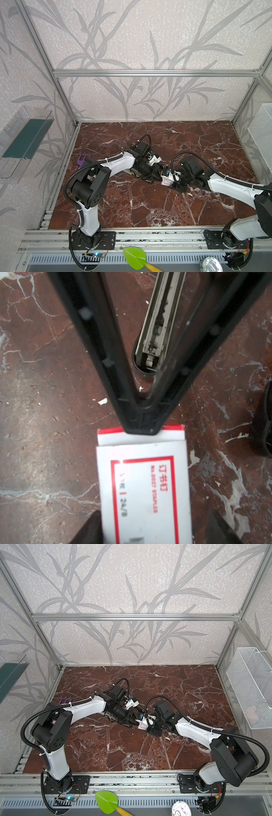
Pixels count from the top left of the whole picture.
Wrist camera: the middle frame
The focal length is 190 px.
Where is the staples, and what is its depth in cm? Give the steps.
Pixel: (144, 489)
Endpoints: (101, 506), (190, 500)
Size in pixels = √((190 − 101)² + (506 − 500)²) = 89 px
Actual size ≈ 3.8 cm
Distance from the camera = focal length × actual size / size in pixels = 190 × 3.8 / 89 = 8.1 cm
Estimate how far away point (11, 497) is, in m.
0.139
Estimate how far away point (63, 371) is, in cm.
15.8
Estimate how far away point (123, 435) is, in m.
0.082
